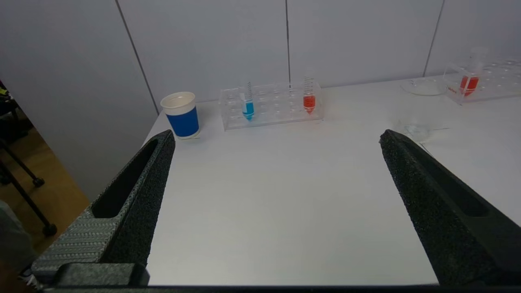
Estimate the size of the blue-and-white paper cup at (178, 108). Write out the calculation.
True span ≈ 11.0 cm
Edge pixels: (176, 93), (183, 138)
Span in the image = √((183 - 176)² + (138 - 93)²) = 46 px
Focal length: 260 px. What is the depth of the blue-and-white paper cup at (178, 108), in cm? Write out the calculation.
Depth = focal length × true span / span in the image = 260 × 11.0 / 46 = 62.2 cm
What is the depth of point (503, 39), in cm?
70.6
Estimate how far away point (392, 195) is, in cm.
42.7
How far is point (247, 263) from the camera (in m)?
0.358
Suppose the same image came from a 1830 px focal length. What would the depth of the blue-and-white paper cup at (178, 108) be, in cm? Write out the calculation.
Depth = focal length × true span / span in the image = 1830 × 11.0 / 46 = 437.6 cm
